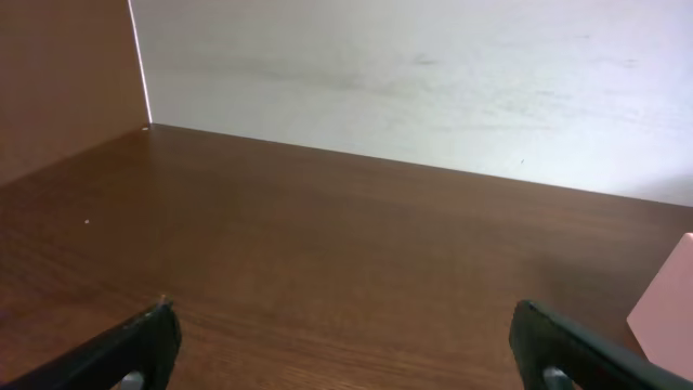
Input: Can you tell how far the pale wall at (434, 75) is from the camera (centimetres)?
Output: Estimated at 55.1 centimetres.
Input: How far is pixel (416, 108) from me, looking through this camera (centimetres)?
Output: 58.1 centimetres.
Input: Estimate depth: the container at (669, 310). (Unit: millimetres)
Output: The depth is 281 millimetres.
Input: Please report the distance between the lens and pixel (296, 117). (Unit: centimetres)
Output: Roughly 63.5 centimetres.
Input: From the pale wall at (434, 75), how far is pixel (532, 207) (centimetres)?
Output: Close to 24.9 centimetres.
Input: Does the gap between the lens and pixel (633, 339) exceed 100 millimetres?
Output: yes
